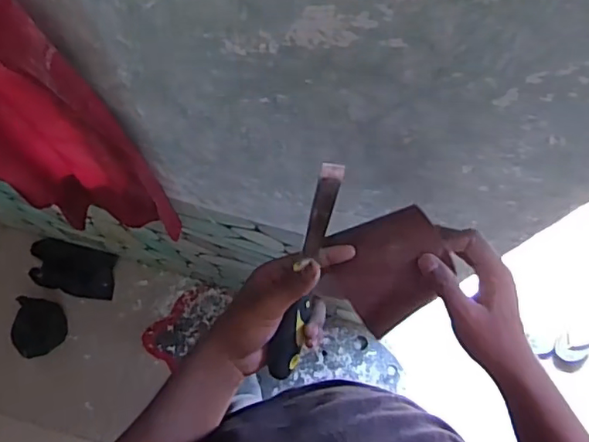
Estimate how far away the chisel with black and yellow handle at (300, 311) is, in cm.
48.9
